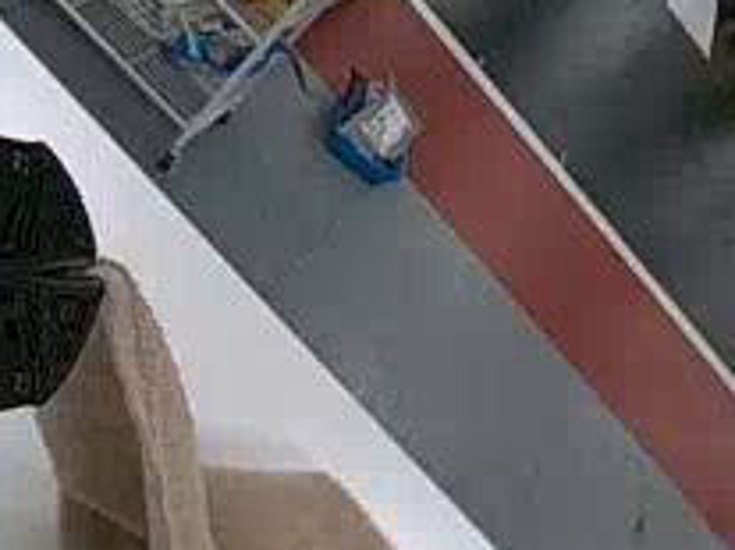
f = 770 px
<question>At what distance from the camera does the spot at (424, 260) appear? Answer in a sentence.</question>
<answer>In camera coordinates, the spot at (424, 260) has a depth of 2.122 m.</answer>
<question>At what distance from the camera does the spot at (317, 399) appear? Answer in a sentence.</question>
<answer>In camera coordinates, the spot at (317, 399) has a depth of 0.522 m.</answer>
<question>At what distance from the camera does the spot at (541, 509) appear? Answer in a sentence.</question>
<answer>In camera coordinates, the spot at (541, 509) has a depth of 1.945 m.</answer>
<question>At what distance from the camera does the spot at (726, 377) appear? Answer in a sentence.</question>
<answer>In camera coordinates, the spot at (726, 377) has a depth of 3.149 m.</answer>
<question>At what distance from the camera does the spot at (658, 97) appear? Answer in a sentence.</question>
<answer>In camera coordinates, the spot at (658, 97) has a depth of 4.483 m.</answer>
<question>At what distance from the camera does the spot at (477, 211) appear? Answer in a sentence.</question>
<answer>In camera coordinates, the spot at (477, 211) has a depth of 2.439 m.</answer>
